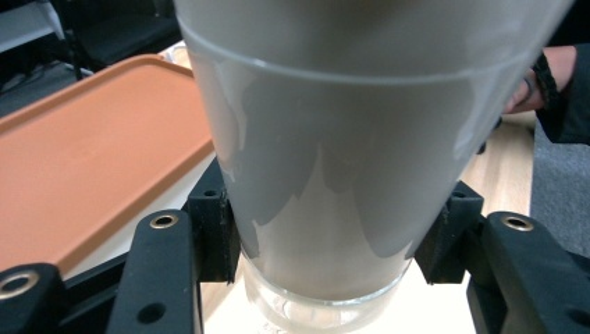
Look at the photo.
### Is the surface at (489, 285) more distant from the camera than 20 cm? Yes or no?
No.

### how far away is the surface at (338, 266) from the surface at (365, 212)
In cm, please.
~2.0 cm.

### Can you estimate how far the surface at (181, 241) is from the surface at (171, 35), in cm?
~131.1 cm.

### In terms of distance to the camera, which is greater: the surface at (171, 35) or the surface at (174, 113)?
The surface at (171, 35).

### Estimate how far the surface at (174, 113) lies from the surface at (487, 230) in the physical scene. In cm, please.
~25.3 cm.

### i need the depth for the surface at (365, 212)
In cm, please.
~6.1 cm.

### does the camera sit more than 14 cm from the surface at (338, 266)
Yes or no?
No.

